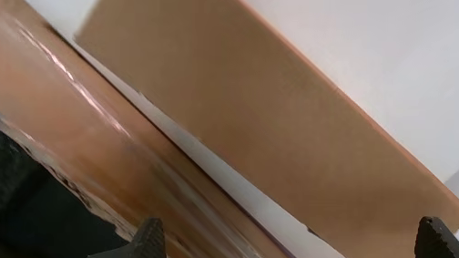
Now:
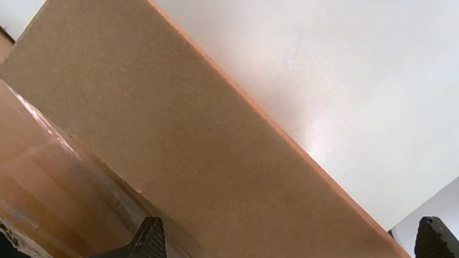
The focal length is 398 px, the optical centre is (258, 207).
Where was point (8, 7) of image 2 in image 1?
[60, 8]
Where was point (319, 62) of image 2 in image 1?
[348, 33]
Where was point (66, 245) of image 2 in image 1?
[130, 208]
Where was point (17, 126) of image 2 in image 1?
[77, 109]
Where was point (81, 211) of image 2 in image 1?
[138, 181]
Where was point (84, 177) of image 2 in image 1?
[136, 154]
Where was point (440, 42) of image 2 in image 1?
out of view
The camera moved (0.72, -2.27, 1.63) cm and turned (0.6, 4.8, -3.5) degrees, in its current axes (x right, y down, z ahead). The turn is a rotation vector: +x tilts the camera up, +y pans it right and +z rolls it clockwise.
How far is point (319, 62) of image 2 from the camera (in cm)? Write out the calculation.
Same point in image 1: (348, 33)
Lens distortion: small
Corrected for the turn = (348, 33) rotated by (-0.6, -4.8, 3.5) degrees = (323, 45)
Shift in y = 45 - 62 = -17 px
Pixels from centre = 45 - 207 = -162 px
Depth = (focal length * move down - pixels from centre * move ahead) / shift = (398 * (-2.27) - (-162) * 1.63) / (-17) = (-903.46 - (-264.06)) / (-17) = -639.4 / (-17) = 37.6 cm
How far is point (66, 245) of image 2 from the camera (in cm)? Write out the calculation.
Same point in image 1: (130, 208)
Lens distortion: small
Corrected for the turn = (130, 208) rotated by (-0.6, -4.8, 3.5) degrees = (92, 203)
Shift in y = 203 - 245 = -42 px
Pixels from centre = 203 - 207 = -4 px
Depth = (focal length * move down - pixels from centre * move ahead) / shift = (398 * (-2.27) - (-4) * 1.63) / (-42) = (-903.46 - (-6.52)) / (-42) = -896.94 / (-42) = 21.4 cm
